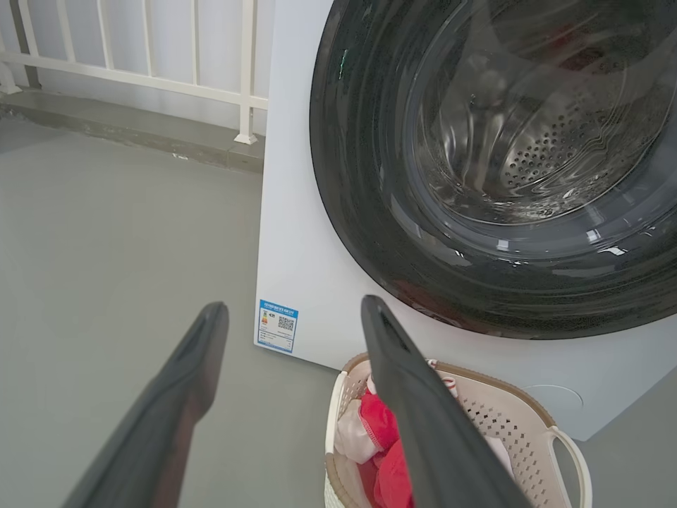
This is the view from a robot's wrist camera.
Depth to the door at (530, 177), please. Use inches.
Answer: 15.7
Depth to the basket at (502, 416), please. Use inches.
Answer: 18.8
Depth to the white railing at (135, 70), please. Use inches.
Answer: 40.2
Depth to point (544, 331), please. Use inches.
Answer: 16.1
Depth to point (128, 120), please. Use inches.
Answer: 42.4
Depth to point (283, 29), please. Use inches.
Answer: 12.6
